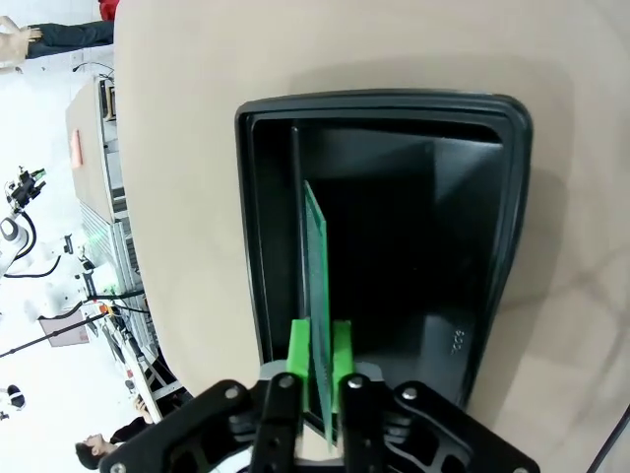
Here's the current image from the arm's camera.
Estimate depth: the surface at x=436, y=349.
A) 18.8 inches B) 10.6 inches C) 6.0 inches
C
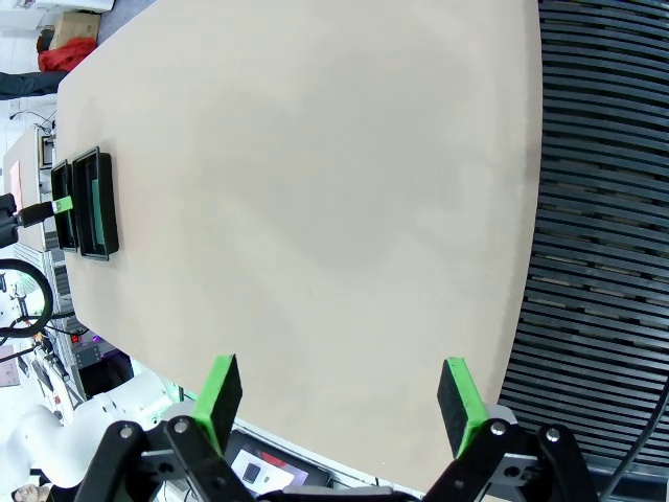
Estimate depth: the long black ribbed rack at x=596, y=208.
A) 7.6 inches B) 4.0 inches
A
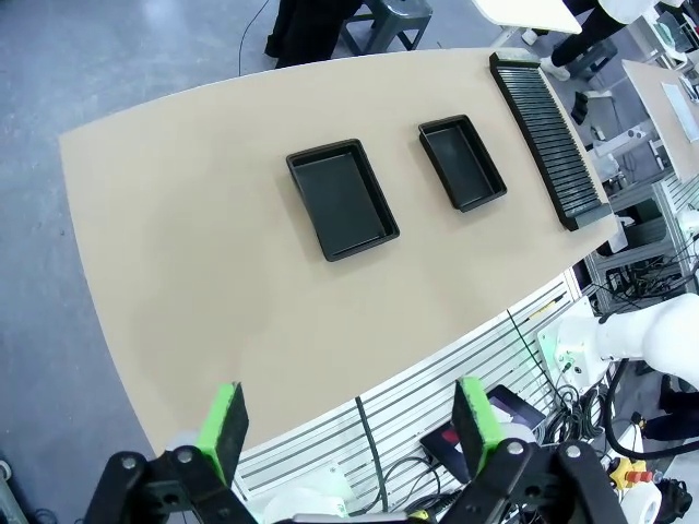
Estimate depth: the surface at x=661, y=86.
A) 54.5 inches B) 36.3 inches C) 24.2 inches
A
